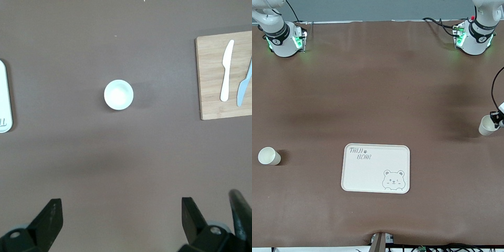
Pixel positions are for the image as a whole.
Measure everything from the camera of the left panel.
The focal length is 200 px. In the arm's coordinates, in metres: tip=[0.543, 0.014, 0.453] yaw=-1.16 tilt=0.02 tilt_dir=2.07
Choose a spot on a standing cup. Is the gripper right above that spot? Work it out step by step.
Standing cup: at (119, 94)
Going straight down, the gripper lands at: (132, 128)
Offset right in the picture ≈ -0.033 m
Offset up in the picture ≈ 0.103 m
Picture right, in the arm's axes = (cos(yaw), sin(yaw)) = (cos(-1.16), sin(-1.16)) = (0.399, -0.917)
Picture up, in the arm's axes = (-sin(yaw), cos(yaw)) = (0.917, 0.399)
Move = offset right × picture right + offset up × picture up = -0.033 × (0.399, -0.917) + 0.103 × (0.917, 0.399) = (0.081, 0.071) m
Target = tip + move = (0.543, 0.014) + (0.081, 0.071) = (0.624, 0.085) m
Distance to move = √(0.081² + 0.071²) = 0.108 m
Lined up (within 0.02 m)? 0.108 ≥ 0.02, so no
